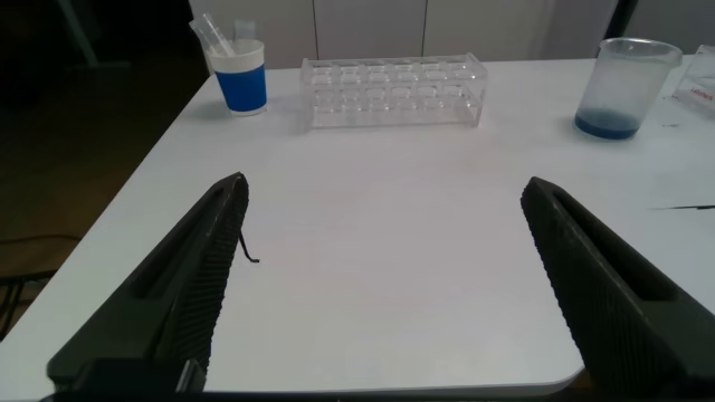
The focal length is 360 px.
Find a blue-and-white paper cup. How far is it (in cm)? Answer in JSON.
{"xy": [239, 68], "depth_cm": 48.4}
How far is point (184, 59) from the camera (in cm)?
300.1
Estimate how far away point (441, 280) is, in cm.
29.8
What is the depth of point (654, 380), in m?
0.062
